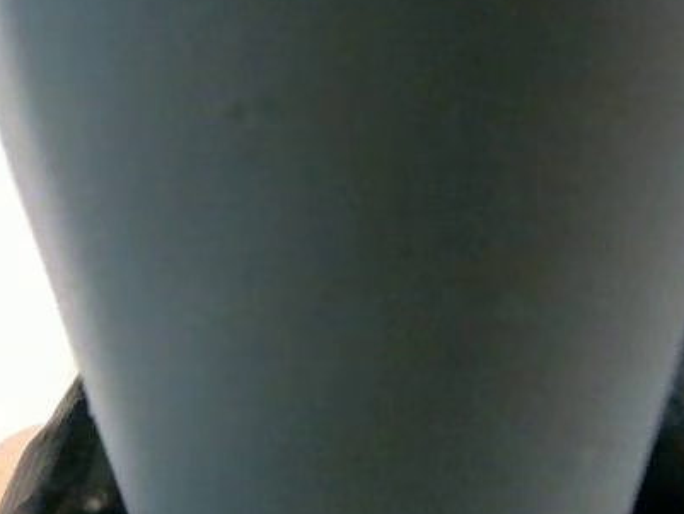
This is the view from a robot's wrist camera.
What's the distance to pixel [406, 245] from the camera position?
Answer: 1.9 inches
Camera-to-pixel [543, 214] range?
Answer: 1.9 inches
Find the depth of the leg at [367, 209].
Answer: 1.8 inches
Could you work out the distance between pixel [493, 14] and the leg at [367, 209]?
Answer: 0.6 inches
